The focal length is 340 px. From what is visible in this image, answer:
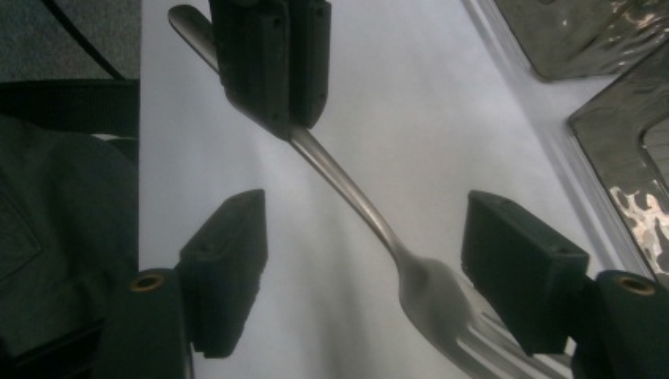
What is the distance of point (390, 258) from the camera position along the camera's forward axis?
0.532ft

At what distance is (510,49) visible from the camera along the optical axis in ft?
0.785

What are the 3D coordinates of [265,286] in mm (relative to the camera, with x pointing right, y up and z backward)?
(-29, -42, -147)

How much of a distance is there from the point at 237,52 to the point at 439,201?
0.412 ft

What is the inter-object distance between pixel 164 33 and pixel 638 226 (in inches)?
11.06

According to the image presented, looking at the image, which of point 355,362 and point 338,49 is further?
point 338,49

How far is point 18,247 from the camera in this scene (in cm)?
17.5

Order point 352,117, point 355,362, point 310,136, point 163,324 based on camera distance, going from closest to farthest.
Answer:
1. point 163,324
2. point 310,136
3. point 355,362
4. point 352,117

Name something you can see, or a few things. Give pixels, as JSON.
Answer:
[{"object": "fork", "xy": [358, 209]}]

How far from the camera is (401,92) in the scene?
0.675ft

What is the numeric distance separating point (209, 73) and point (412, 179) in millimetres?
125

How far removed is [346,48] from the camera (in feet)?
0.699

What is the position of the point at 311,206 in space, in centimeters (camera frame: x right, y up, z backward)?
(-1.1, -0.8, -16.6)

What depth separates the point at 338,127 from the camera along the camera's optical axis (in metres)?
0.188

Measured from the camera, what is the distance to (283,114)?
106mm

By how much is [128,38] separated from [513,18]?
1064mm

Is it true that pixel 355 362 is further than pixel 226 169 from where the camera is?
No

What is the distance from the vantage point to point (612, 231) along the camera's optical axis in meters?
0.190
